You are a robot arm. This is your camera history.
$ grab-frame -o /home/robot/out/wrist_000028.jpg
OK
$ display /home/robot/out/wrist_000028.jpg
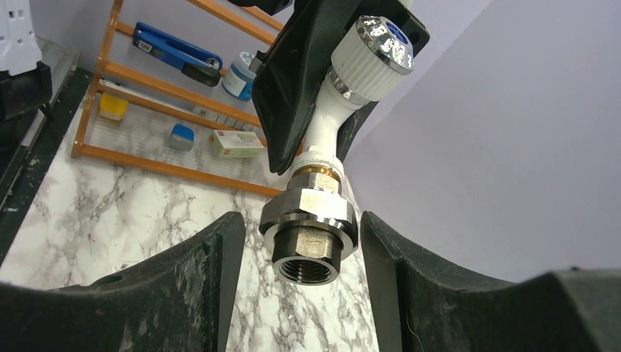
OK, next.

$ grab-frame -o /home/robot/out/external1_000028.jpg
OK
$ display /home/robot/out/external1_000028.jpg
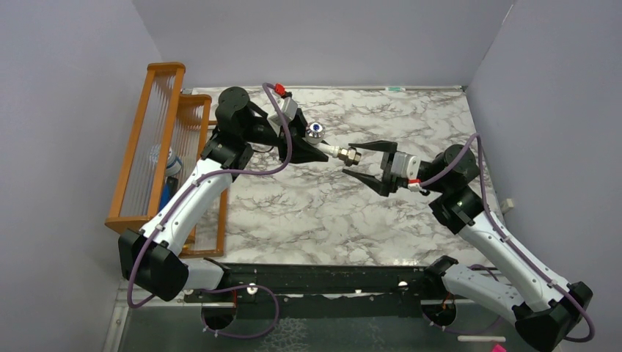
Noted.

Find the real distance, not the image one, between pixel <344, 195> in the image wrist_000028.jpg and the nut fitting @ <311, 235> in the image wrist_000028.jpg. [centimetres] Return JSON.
{"value_cm": 82.5}
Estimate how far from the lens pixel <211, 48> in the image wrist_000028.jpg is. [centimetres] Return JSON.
{"value_cm": 68.6}
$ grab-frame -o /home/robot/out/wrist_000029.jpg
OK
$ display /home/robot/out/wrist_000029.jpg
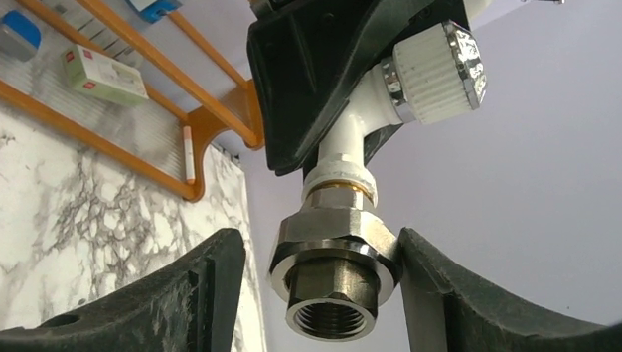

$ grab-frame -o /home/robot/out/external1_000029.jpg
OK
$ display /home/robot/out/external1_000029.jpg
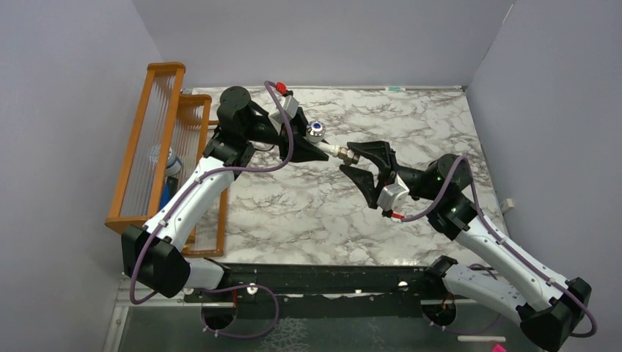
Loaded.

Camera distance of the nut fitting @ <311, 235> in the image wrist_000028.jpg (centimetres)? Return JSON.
{"value_cm": 12.1}
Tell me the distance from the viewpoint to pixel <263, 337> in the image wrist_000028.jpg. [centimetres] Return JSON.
{"value_cm": 49.9}
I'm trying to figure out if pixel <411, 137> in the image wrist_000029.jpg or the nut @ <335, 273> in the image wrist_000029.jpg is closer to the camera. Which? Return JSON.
{"value": "nut @ <335, 273> in the image wrist_000029.jpg"}
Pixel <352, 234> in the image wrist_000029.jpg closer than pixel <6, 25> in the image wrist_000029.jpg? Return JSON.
{"value": true}
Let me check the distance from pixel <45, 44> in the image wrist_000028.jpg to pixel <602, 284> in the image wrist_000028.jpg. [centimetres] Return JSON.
{"value_cm": 84.2}
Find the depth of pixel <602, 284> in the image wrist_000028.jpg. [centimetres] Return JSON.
{"value_cm": 3.3}
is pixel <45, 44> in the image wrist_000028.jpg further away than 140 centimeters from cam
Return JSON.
{"value": false}
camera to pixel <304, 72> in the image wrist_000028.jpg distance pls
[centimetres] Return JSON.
{"value_cm": 17.7}
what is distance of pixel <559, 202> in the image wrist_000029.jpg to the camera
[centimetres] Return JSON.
{"value_cm": 65.2}
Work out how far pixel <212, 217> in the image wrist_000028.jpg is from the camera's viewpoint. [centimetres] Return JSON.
{"value_cm": 59.1}
